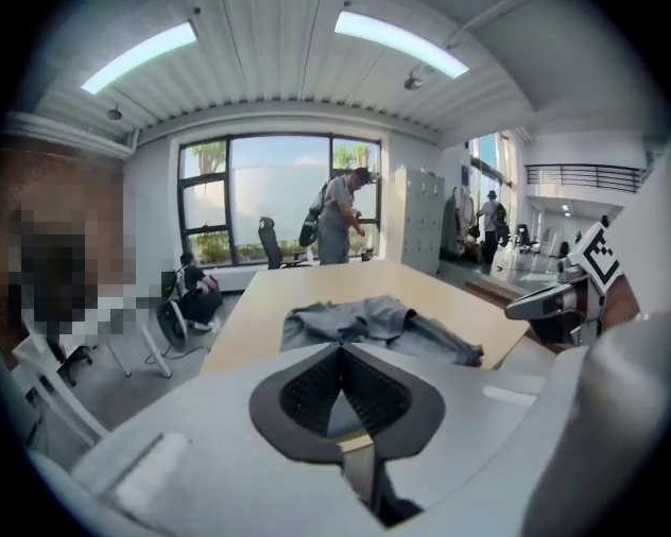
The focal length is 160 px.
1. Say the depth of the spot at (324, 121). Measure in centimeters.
182.7 cm
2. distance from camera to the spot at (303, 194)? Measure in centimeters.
240.4 cm
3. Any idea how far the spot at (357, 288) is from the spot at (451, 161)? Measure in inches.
145.4 in
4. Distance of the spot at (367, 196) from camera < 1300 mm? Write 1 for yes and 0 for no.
0
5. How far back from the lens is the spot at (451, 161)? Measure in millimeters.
2486 mm
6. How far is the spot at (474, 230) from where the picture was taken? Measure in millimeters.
2795 mm
